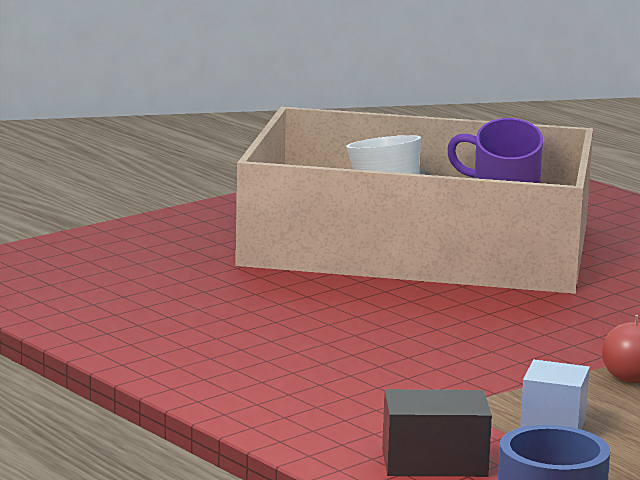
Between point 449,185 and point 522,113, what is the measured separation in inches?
129.03

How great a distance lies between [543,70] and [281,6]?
76.2 centimetres

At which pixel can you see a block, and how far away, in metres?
[555,394], 1.859 metres

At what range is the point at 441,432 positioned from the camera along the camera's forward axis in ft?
5.811

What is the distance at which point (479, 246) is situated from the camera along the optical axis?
7.393 ft

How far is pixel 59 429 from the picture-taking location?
339.1 cm

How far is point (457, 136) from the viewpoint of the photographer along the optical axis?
2.380 meters

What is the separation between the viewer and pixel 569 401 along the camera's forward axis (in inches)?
73.11

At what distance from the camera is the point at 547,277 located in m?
2.251

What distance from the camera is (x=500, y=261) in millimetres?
2254

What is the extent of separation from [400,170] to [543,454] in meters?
0.608

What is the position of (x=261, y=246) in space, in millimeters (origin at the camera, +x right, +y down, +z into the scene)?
(-65, 7, 2296)

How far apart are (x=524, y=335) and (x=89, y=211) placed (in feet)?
8.291

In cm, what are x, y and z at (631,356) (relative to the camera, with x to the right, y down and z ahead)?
(29.9, 11.2, 197.4)

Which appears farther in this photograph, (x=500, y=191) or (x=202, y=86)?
(x=202, y=86)

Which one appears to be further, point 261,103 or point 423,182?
point 261,103

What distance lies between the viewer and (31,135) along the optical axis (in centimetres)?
512.8

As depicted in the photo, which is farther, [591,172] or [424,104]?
[424,104]
